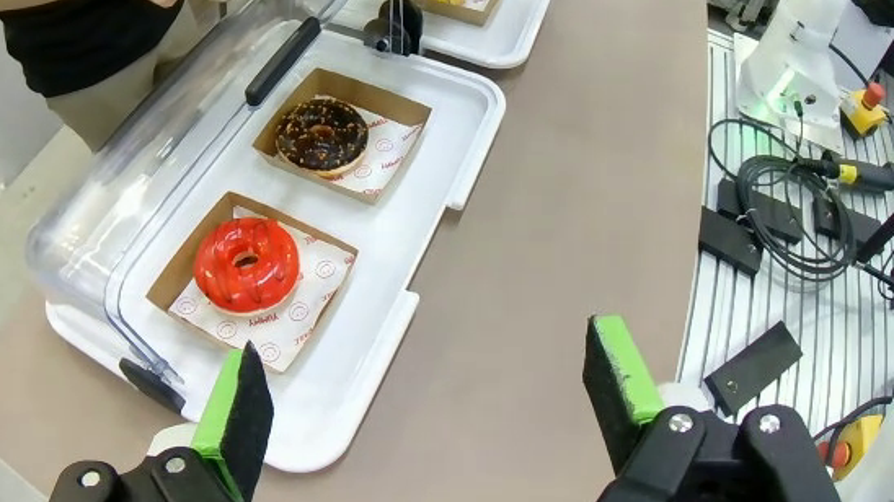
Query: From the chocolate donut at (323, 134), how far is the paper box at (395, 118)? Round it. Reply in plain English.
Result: Measured point to point, the chocolate donut at (323, 134) and the paper box at (395, 118) are 8 centimeters apart.
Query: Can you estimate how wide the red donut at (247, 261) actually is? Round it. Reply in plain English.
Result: The real-world width of the red donut at (247, 261) is close to 9 centimeters.
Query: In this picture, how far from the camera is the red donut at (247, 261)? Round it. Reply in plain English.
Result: Seen from the camera, the red donut at (247, 261) lies at a depth of 50 centimeters.
